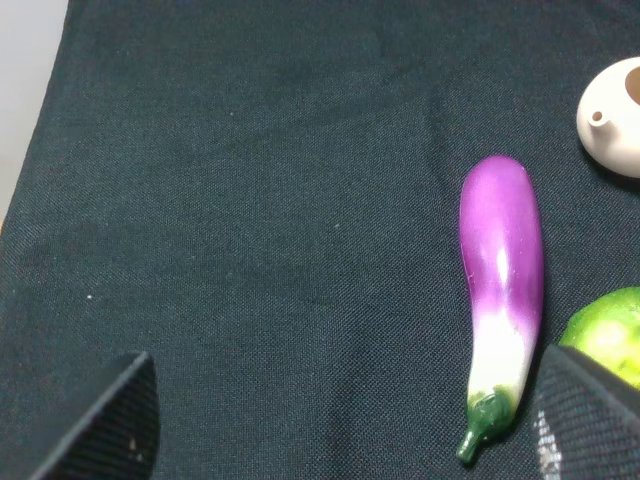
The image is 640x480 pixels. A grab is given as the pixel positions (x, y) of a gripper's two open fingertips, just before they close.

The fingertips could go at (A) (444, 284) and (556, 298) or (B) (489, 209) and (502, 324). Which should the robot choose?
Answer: A

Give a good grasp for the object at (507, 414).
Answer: [[446, 293], [556, 303]]

